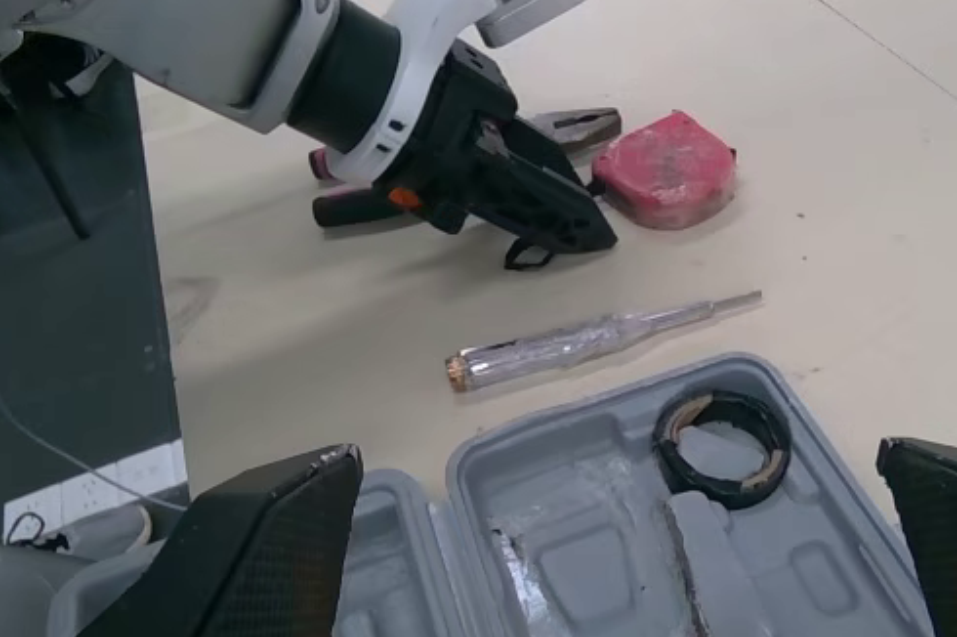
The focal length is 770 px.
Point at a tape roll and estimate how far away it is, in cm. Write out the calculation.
Position in the image: (719, 442)
Edges: (654, 427), (786, 465)
Size in pixels = √((786 - 654)² + (465 - 427)²) = 137 px
True size ≈ 4.5 cm
Distance = focal length · true size / size in pixels = 770 · 4.5 / 137 = 25.3 cm
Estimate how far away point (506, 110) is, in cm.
29.8
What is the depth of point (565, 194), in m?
0.320
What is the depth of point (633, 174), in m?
0.352
